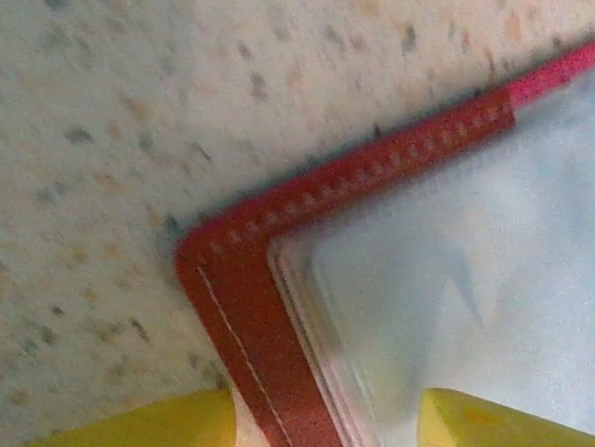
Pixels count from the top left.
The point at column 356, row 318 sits 93 millimeters from the camera.
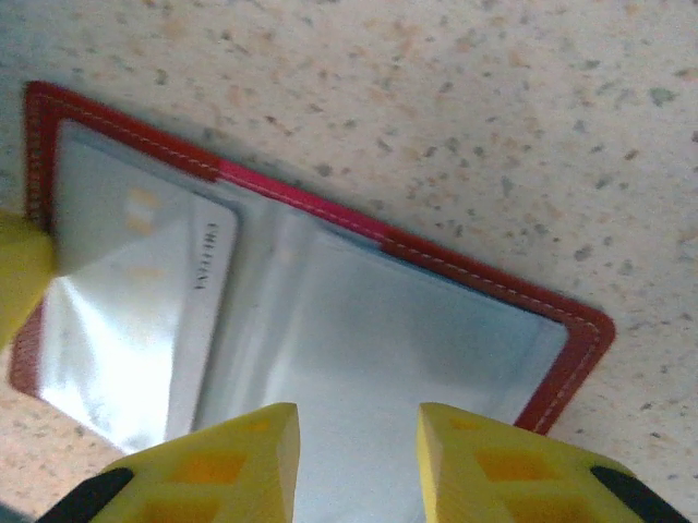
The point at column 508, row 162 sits 93 millimeters from the camera.
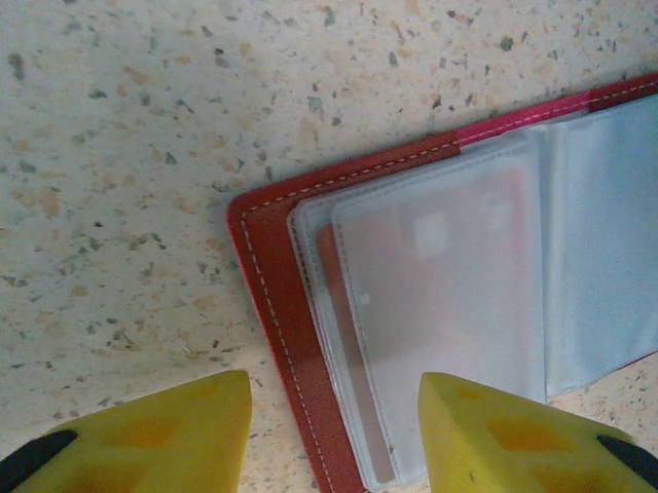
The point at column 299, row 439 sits 118 millimeters from the camera.
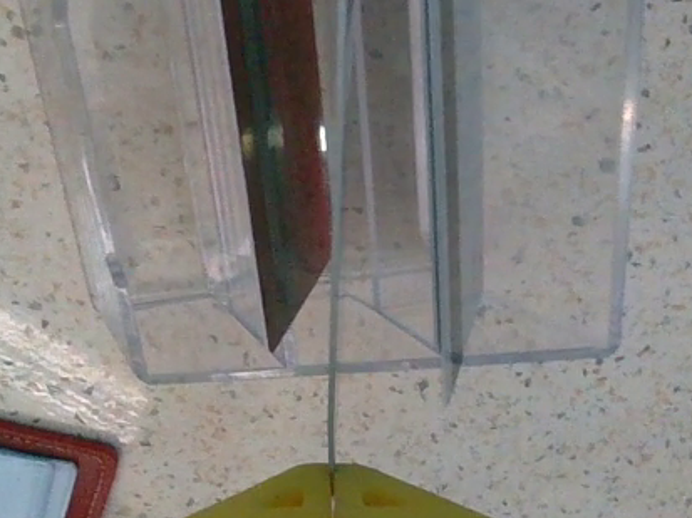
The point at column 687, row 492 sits 241 millimeters from the camera.
